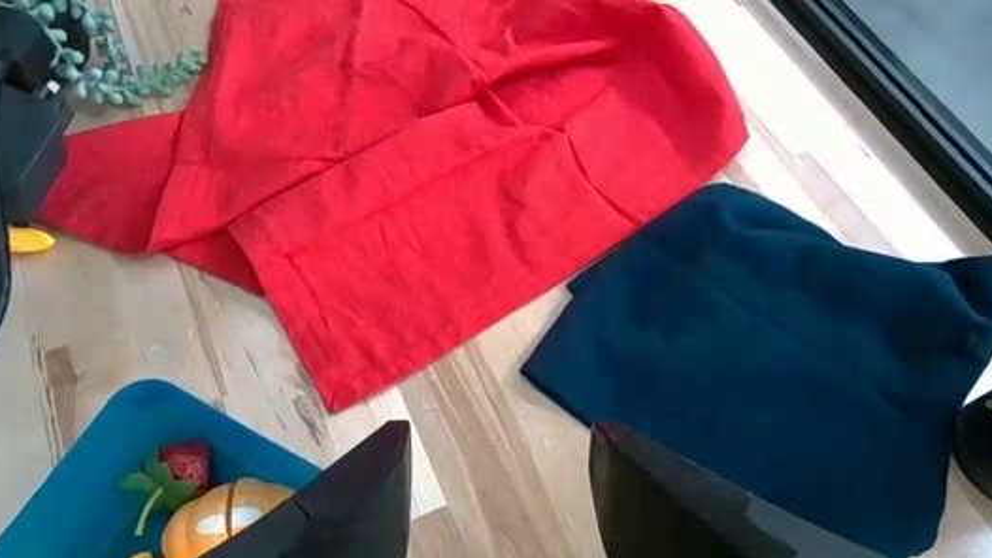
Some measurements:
[request] Which way is the small red strawberry from the fingertips, left or right, and how far in cm?
[reply] My estimate is 14.0 cm left.
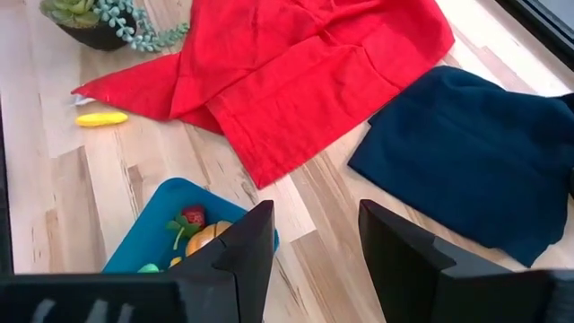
[request] Which way is the small red strawberry from the fingertips, left or right, and how far in cm?
[reply] My estimate is 11.4 cm left.
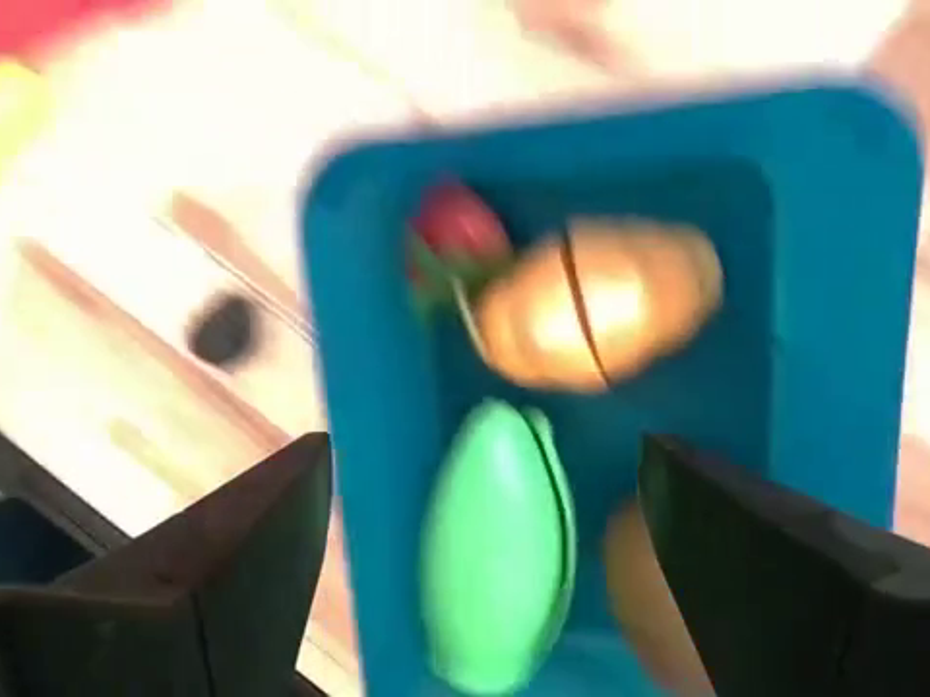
[request] Which way is the blue tray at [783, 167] from the fingertips, left or right, and how far in cm?
[reply] My estimate is 8.7 cm right.
